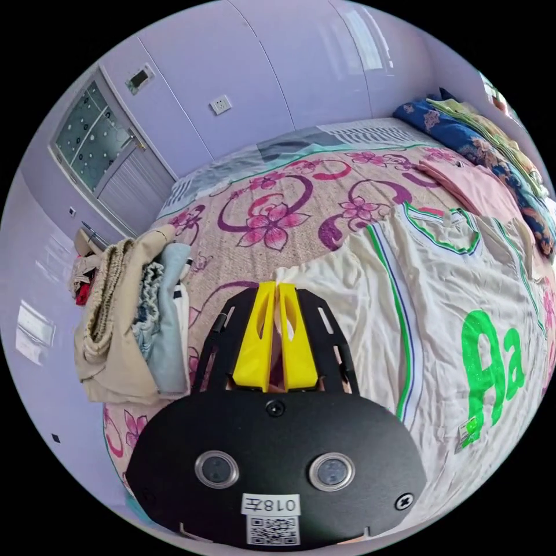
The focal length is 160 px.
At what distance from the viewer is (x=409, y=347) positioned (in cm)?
16.7

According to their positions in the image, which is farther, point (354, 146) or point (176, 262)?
point (354, 146)

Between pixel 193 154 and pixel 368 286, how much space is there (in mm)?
1454

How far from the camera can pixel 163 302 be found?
23.6 centimetres

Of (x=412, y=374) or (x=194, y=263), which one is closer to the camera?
(x=412, y=374)

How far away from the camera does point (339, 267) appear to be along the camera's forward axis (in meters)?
0.254

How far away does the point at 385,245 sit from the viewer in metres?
0.246

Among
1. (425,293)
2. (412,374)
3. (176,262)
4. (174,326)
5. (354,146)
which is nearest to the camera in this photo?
(412,374)

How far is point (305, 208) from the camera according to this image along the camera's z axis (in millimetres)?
361

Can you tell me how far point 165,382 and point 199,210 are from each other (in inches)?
23.24

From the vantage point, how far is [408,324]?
18.1cm

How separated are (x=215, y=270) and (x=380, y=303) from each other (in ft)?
1.095

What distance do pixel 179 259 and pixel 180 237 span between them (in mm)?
268

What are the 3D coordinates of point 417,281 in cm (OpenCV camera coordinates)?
(21.2, -0.3, 19.7)

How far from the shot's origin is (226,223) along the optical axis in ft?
1.427

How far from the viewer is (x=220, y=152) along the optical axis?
0.937 meters

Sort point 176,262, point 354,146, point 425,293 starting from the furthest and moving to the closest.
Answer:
1. point 354,146
2. point 176,262
3. point 425,293

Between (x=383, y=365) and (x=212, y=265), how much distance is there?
385 millimetres

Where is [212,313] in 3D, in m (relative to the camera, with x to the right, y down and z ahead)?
(-0.135, 0.058, 0.305)

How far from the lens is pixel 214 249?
394 mm

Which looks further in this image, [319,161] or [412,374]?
[319,161]

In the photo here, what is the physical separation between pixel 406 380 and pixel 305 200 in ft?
1.362

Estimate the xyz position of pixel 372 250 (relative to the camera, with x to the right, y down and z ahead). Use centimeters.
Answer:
(15.5, -5.6, 24.6)
